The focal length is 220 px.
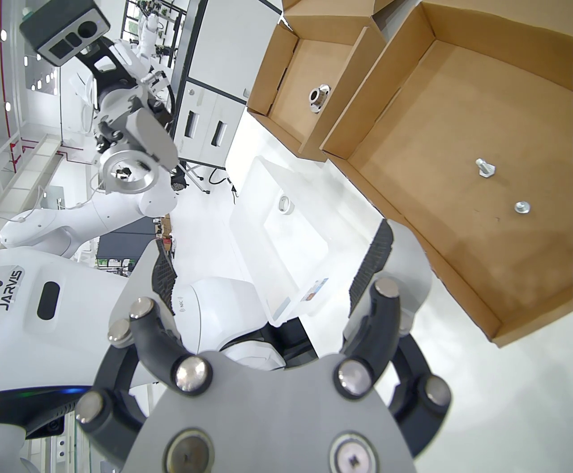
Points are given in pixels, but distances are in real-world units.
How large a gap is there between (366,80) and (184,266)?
141.41 inches

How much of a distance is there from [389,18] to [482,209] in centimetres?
34.1

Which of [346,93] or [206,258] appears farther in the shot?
[206,258]

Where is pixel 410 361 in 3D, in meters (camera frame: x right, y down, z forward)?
(0.048, 0.047, 0.073)

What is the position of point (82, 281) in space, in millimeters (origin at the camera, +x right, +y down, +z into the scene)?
(-356, 96, 383)

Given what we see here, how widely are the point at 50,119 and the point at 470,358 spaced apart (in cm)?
755.7

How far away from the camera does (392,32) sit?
0.32 m

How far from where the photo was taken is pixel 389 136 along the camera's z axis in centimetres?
31.9

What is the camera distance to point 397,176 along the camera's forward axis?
1.001 feet

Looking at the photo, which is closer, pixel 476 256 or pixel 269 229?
pixel 476 256

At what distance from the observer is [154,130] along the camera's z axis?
0.20 meters

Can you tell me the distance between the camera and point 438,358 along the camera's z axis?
0.812ft

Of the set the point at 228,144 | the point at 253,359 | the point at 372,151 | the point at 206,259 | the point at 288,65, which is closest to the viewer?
the point at 372,151

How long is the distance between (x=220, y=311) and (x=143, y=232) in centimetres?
419.7

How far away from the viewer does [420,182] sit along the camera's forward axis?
28.0 cm

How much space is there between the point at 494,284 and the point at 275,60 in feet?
2.09

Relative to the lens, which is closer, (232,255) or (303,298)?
(303,298)

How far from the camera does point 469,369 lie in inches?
8.69

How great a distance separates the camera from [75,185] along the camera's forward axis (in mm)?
5001

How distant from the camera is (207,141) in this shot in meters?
1.02

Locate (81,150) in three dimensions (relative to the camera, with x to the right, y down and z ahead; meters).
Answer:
(-4.834, -1.969, 5.128)

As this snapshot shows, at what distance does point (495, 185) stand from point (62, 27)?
1.445 ft

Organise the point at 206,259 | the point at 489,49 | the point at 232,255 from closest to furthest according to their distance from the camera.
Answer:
the point at 489,49, the point at 232,255, the point at 206,259
